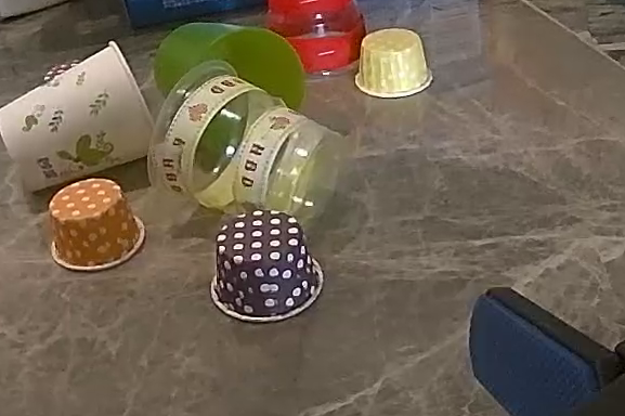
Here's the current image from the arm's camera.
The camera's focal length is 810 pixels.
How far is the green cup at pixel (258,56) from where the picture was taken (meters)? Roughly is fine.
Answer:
0.46 meters
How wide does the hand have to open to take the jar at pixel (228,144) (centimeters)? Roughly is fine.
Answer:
6 centimeters
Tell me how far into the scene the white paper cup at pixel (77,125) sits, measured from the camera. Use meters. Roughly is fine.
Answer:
0.45 meters
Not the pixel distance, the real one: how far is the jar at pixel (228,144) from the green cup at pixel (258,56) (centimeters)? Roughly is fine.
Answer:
9 centimeters
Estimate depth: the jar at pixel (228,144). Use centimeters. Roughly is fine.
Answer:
39 centimeters
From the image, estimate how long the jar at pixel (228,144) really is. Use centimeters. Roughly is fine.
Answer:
9 centimeters
